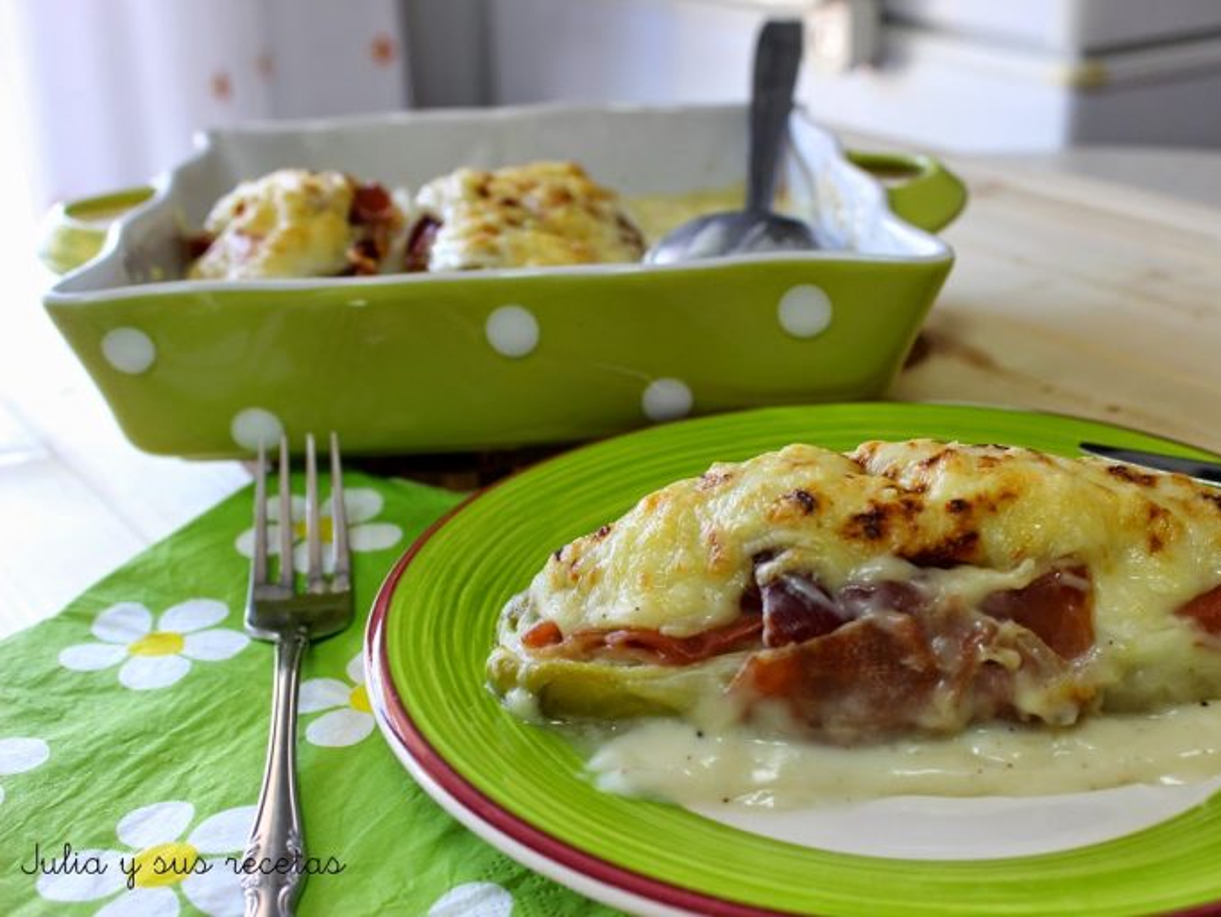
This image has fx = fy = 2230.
Hey, which is nearer the camera, the serving spoon or the slice of ham near (905, 676)?
The slice of ham
Hey, which is nearer the camera, the green baking dish or the baked endive with ham near (905, 599)?
The baked endive with ham
Hey, which is nearer the camera, point (97, 531) or point (419, 636)?
Point (419, 636)
